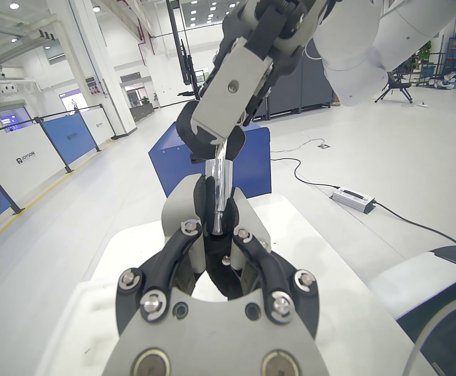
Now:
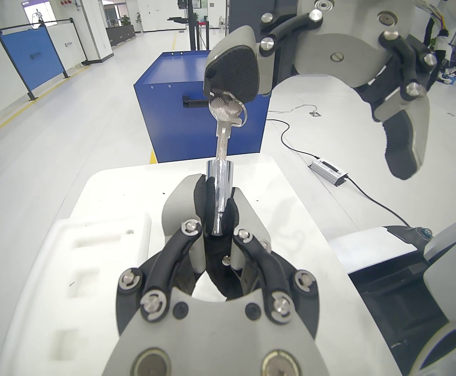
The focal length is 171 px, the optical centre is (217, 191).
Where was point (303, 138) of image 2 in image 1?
[317, 170]
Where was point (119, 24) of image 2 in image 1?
[140, 104]
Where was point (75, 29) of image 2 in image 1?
[104, 112]
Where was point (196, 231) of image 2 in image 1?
moved
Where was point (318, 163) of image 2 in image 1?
[339, 193]
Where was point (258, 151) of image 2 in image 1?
[269, 191]
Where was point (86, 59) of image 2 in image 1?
[114, 134]
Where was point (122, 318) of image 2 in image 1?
on the gripper
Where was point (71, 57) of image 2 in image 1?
[102, 134]
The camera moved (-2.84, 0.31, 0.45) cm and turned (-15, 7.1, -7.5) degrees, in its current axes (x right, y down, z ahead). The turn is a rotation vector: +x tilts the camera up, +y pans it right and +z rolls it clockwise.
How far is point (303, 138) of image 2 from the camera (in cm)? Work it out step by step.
Same point in image 1: (317, 170)
Lens distortion: small
With the camera's turn undone = (317, 170) rotated by (15, -7.1, 7.5) degrees = (300, 137)
Parallax in x = 300 - 303 = -3 px, too small to triangulate
Depth ≈ 184.7 cm
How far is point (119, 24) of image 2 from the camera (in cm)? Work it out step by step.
Same point in image 1: (140, 104)
Lens distortion: too large to triangulate
Depth ≈ 517.5 cm
